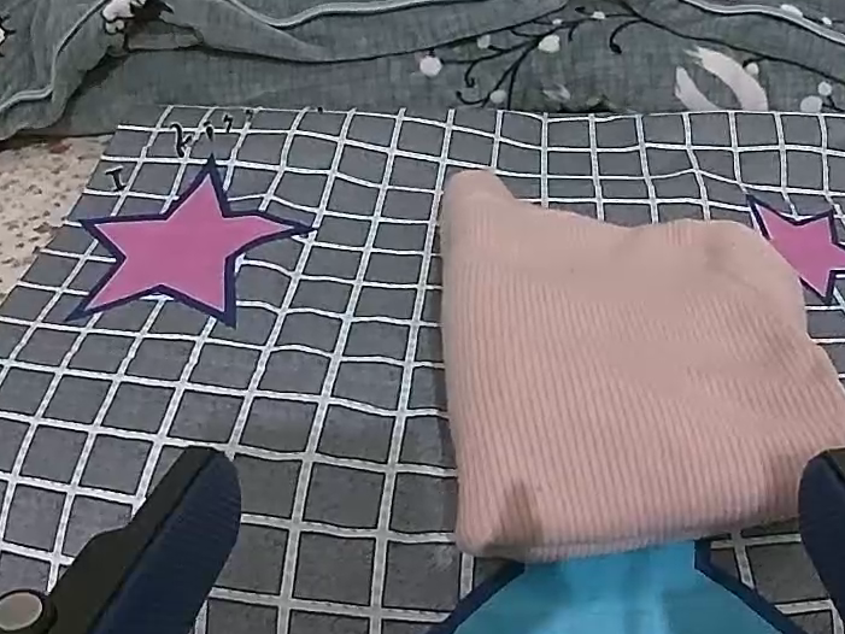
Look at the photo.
Input: Does the garment @ [640, 385] stay within the width that fits between gripper fingers opened to 10 cm?
(A) No (B) Yes
Output: A
Input: To get to the blue star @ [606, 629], what vertical direction in the photo does the garment @ [640, 385] need to move in?
(A) up (B) down
Output: B
